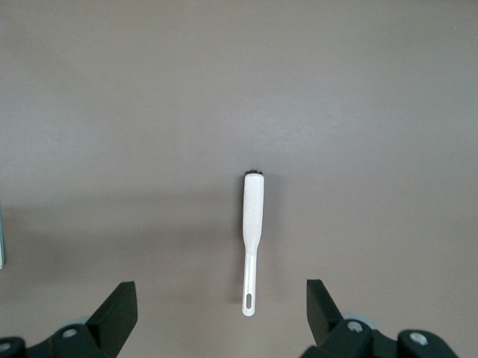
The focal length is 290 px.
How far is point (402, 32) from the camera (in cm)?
57.9
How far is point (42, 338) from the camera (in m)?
0.642
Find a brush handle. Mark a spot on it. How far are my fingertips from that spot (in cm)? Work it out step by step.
Where the fingertips would meet: at (221, 285), depth ≈ 16.4 cm
Brush handle: at (251, 259), depth ≈ 57.5 cm
Ahead = object depth − fingertip depth = 57.5 − 16.4 = 41.1 cm
Right of the fingertips ≈ 3.2 cm
Down from the fingertips ≈ 9.8 cm
Distance = √(ahead² + right² + down²) = √(41.1² + 3.2² + 9.8²) = 42.4 cm
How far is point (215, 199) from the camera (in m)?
0.614
